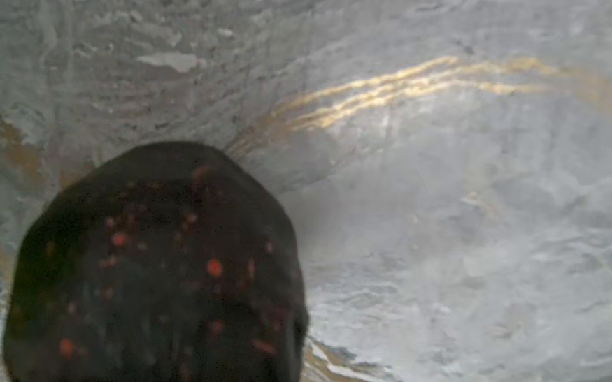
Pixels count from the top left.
- What depth would a depth sensor at the camera report for the avocado at x=156, y=347?
a: 0.059 m b: 0.130 m c: 0.623 m d: 0.284 m
- a: 0.059 m
- Taking 0.2 m as the threshold, is the worktop at x=512, y=202 beyond it from the camera?
a: No b: Yes
- a: No
- is pixel x=368, y=352 nearer to camera compared to pixel x=187, y=351
a: Yes b: No
- b: No
- please estimate depth for pixel x=138, y=77
a: 0.093 m b: 0.048 m
- a: 0.093 m
- Which is the far one, pixel x=266, y=311 or pixel x=485, y=59?
a: pixel x=266, y=311 b: pixel x=485, y=59
- b: pixel x=485, y=59
